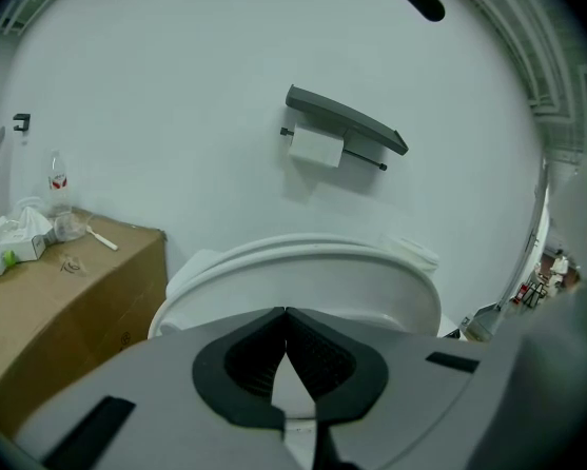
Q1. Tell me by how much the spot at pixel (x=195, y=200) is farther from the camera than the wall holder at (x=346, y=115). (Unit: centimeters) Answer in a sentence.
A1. The spot at pixel (x=195, y=200) sits deeper in the scene than the wall holder at (x=346, y=115), by 9.5 centimeters.

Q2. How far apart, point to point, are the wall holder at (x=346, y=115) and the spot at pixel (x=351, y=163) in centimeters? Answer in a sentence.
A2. distance from the wall holder at (x=346, y=115) to the spot at pixel (x=351, y=163) is roughly 13.4 centimeters

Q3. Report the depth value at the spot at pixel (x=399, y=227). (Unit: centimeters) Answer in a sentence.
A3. The spot at pixel (x=399, y=227) is at a depth of 45.8 centimeters.

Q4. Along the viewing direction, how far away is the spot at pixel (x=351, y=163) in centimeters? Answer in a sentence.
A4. The spot at pixel (x=351, y=163) lies at roughly 37.8 centimeters from the camera.

